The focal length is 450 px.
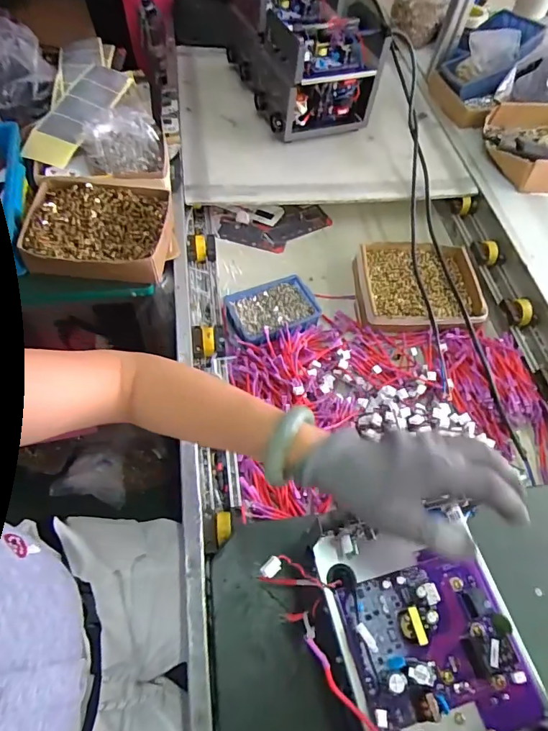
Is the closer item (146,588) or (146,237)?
(146,588)

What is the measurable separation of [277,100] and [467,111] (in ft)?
1.455

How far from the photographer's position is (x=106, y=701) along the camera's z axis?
1.541 feet

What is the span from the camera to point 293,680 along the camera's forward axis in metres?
0.457

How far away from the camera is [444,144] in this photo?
41.31 inches

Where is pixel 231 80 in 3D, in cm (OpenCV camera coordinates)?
(-10.6, -70.9, 111.6)

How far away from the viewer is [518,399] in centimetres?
71.5

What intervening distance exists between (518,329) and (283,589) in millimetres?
609

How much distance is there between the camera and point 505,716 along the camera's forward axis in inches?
13.62

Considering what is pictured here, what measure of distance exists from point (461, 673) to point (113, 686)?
0.362 m

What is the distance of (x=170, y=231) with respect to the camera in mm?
767

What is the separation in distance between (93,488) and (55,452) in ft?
0.483

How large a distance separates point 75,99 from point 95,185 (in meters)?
0.232

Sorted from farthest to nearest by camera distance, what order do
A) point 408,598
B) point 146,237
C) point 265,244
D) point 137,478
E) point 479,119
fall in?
point 137,478 → point 479,119 → point 265,244 → point 146,237 → point 408,598

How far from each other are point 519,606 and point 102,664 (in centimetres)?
46.7

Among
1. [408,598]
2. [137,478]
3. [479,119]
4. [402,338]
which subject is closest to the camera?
[408,598]

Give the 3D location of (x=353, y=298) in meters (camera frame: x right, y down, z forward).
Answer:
(0.152, -0.128, 0.861)

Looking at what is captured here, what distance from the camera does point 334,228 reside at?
0.981 meters

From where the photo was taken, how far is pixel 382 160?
38.98 inches

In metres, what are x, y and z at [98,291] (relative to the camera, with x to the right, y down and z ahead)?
(-0.284, -0.119, 0.724)

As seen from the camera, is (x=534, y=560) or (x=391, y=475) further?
(x=534, y=560)

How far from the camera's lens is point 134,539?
2.064ft

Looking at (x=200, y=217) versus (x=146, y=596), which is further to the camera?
(x=200, y=217)
